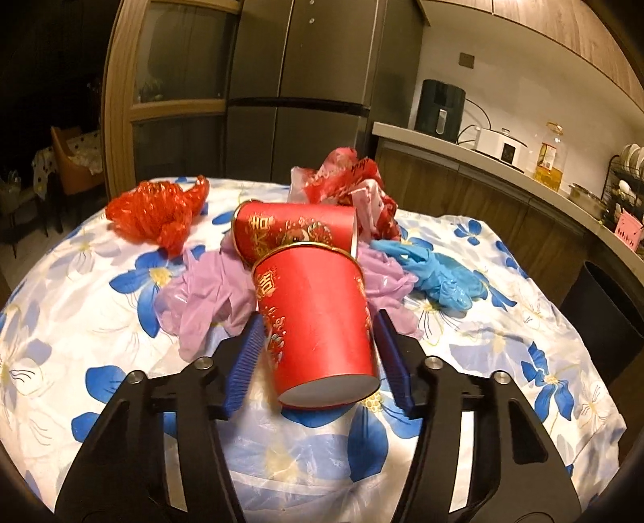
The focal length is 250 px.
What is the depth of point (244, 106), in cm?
94.0
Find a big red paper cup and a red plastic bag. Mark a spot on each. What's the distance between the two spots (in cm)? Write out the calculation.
Big red paper cup: pixel (312, 298), depth ≈ 11.6 cm
Red plastic bag: pixel (157, 211), depth ≈ 20.8 cm
Gap across the image ≈ 17.4 cm
Depth gap = 20.8 − 11.6 = 9.2 cm
Total distance = √(gap across the image² + depth gap²) = √(17.4² + 9.2²) = 19.7 cm
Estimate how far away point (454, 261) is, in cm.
23.3
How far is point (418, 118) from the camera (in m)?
0.982
